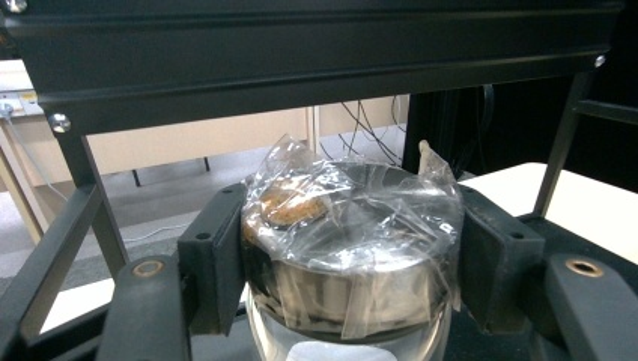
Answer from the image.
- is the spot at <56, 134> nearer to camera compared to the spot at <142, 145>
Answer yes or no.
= Yes
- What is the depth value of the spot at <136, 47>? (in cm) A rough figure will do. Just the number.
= 15
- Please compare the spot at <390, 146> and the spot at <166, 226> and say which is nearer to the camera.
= spot at <166, 226>
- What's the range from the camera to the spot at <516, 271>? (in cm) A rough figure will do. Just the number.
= 7
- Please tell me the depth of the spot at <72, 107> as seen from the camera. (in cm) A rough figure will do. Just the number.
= 15
